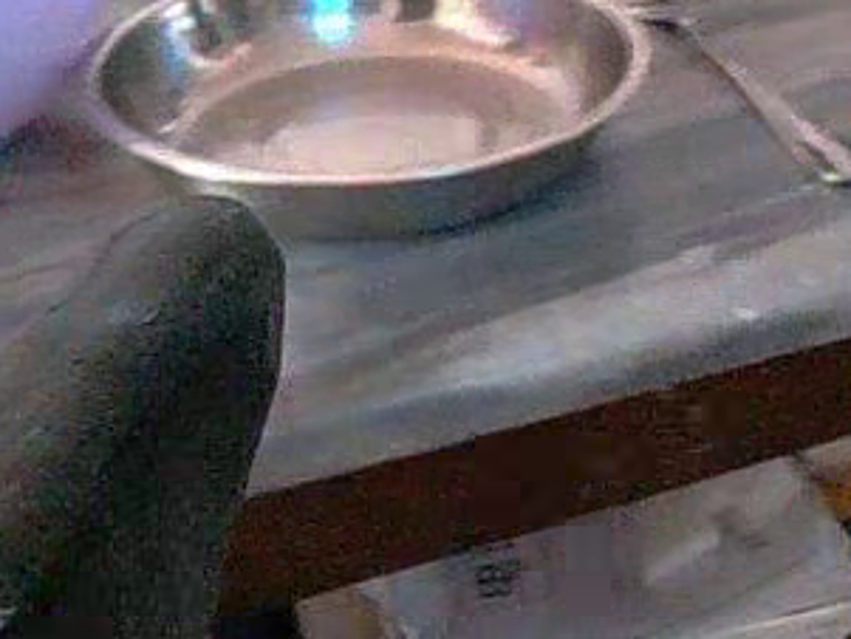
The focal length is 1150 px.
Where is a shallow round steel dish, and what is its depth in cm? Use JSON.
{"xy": [368, 97], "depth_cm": 35.4}
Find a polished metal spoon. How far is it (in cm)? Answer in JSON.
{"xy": [801, 137], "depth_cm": 34.8}
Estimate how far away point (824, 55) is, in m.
0.405
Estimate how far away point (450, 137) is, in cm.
34.2
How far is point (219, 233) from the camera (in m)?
0.093
